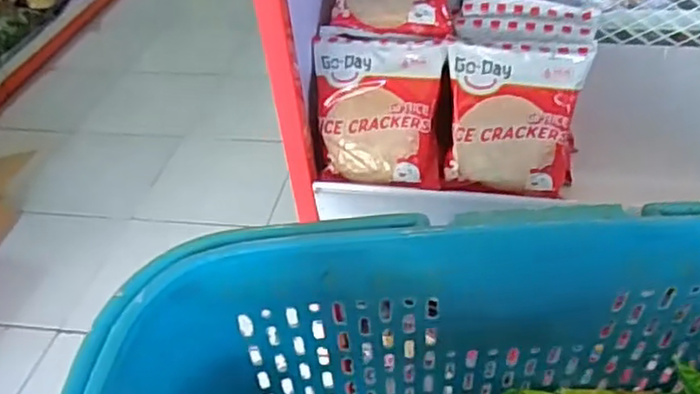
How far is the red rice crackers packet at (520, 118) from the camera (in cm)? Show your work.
Endpoints: (519, 43), (519, 194)
Real size ≈ 10.4 cm
Size in pixels = 194 - 43 = 151 px
Focal length ≈ 660 px
Distance from the camera = focal length · real size / size in pixels = 660 · 10.4 / 151 = 45.5 cm
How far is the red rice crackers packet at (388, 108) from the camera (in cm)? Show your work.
Endpoints: (379, 38), (379, 184)
Real size ≈ 10.2 cm
Size in pixels = 184 - 38 = 146 px
Distance from the camera = focal length · real size / size in pixels = 660 · 10.2 / 146 = 46.1 cm
